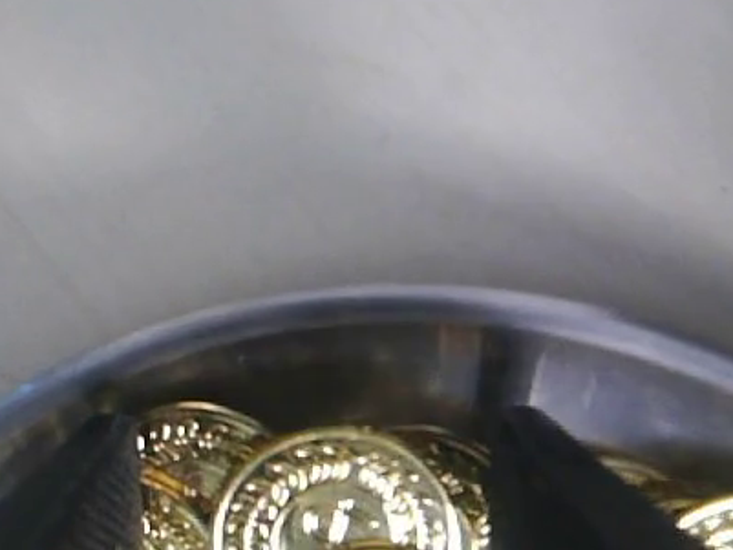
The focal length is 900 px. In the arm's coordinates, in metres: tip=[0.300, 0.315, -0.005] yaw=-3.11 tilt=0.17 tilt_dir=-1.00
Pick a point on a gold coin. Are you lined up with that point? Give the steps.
Gold coin: at (328, 508)
Spot straight below the gripper: (317, 481)
Error right in the image ~ 0.002 m
Error up in the image ~ -0.004 m
Image right, in the arm's axes = (cos(yaw), sin(yaw)) = (cos(-3.11), sin(-3.11)) = (-1.000, -0.032)
Image up, in the arm's axes = (-sin(yaw), cos(yaw)) = (0.032, -1.000)
Move = error right * image right + error up * image up = 0.002 * (-1.000, -0.032) + (-0.004) * (0.032, -1.000) = (-0.002, 0.004) m
New position = tip + move = (0.300, 0.315) + (-0.002, 0.004) = (0.298, 0.319) m
Distance to move = sqrt((-0.002)**2 + 0.004**2) = 0.004 m
Lined up (within 0.02 m)? 0.004 < 0.02, so yes
